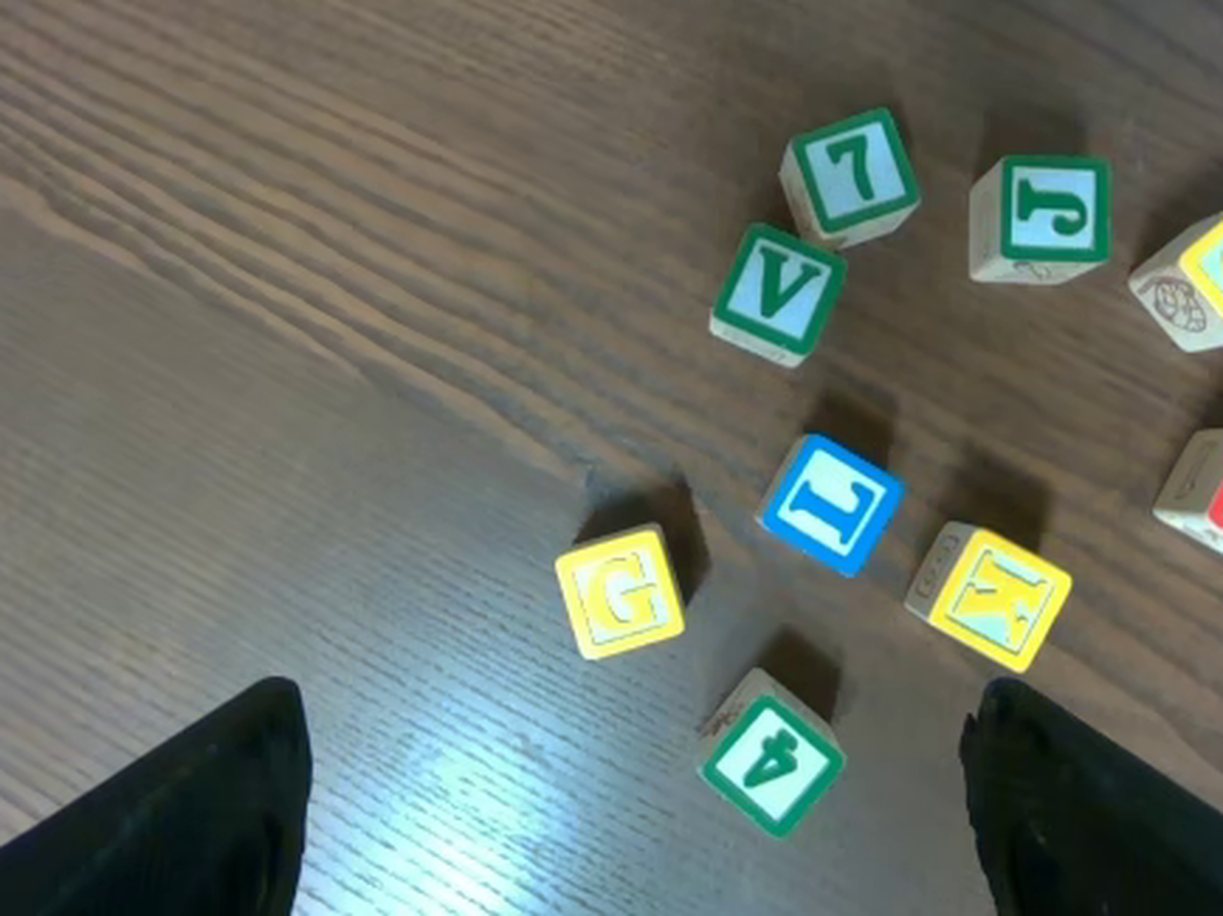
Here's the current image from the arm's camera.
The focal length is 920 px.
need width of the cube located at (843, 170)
In reality, the cube located at (843, 170) is 34 mm wide.
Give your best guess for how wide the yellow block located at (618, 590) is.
Edge to edge, the yellow block located at (618, 590) spans 31 mm.
